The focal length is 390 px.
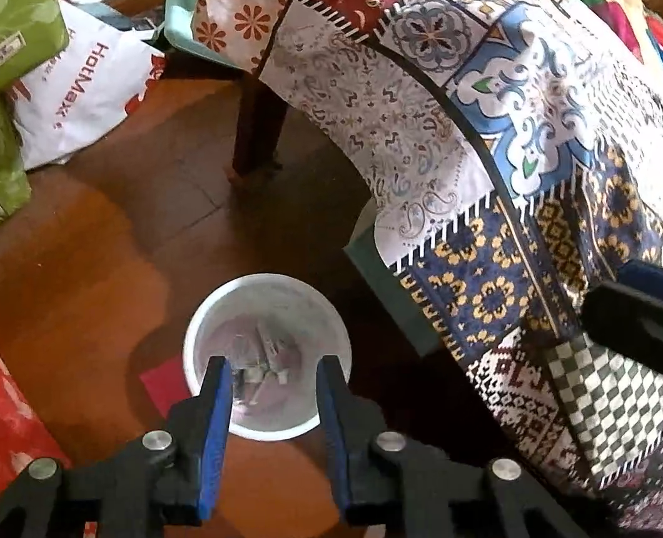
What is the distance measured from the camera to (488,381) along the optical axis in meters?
0.330

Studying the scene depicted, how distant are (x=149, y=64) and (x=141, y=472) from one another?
0.751m

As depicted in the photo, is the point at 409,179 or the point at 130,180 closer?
the point at 409,179

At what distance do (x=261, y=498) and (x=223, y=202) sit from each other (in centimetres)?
50.5

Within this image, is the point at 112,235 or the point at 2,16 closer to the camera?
the point at 2,16

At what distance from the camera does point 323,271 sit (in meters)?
0.665

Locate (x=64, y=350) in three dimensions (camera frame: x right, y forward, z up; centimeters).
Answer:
(-41.9, 49.1, -13.1)

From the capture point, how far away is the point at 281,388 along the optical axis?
1.787 ft

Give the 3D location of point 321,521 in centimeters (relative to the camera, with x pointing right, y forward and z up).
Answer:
(-0.3, 53.7, -41.6)

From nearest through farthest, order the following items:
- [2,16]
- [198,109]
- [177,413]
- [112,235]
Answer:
[177,413] → [2,16] → [112,235] → [198,109]

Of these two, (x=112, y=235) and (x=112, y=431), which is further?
(x=112, y=235)

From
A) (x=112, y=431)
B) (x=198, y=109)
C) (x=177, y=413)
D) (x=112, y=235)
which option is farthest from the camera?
(x=198, y=109)

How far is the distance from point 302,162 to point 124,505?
0.713 m

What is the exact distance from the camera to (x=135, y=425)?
1.628 ft

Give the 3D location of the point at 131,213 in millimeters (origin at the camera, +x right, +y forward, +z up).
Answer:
(-341, 591, 98)

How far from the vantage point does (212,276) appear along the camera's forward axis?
0.605 meters

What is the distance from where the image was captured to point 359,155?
330mm

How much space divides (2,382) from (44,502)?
56.5 cm

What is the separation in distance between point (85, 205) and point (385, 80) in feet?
1.815

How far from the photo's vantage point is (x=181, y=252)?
0.600 meters

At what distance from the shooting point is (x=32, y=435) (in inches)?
14.96

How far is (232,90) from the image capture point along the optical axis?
72.6cm

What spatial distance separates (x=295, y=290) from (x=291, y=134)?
415 millimetres
